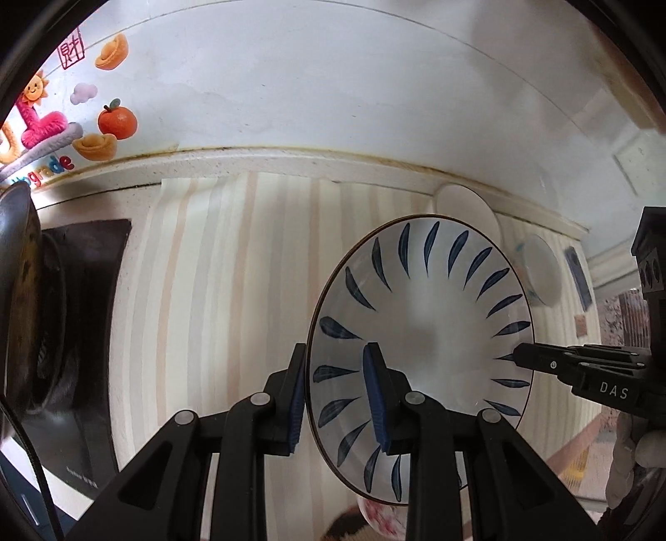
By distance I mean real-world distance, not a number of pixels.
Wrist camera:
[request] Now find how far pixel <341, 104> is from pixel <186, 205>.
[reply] roughly 21.9 cm
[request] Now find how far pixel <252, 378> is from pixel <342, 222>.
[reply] roughly 20.5 cm
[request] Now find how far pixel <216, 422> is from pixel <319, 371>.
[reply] roughly 5.4 cm
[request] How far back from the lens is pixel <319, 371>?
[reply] roughly 11.2 cm
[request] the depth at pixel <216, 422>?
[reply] roughly 6.8 cm
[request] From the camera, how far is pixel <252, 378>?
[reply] roughly 23.1 cm
